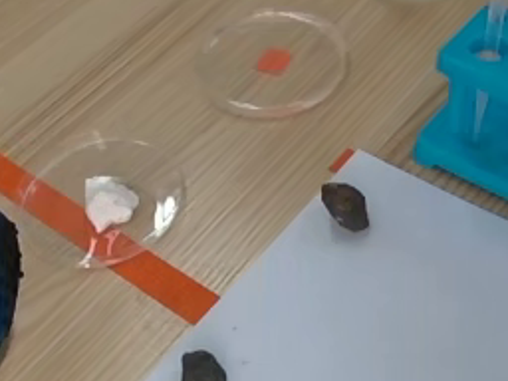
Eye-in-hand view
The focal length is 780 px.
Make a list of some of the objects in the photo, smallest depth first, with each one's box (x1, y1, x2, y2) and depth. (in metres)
dark brown rock: [321, 183, 369, 232], 0.384 m
white crumpled piece: [85, 177, 139, 234], 0.407 m
clear petri dish: [20, 137, 187, 270], 0.431 m
clear petri dish: [198, 10, 347, 119], 0.480 m

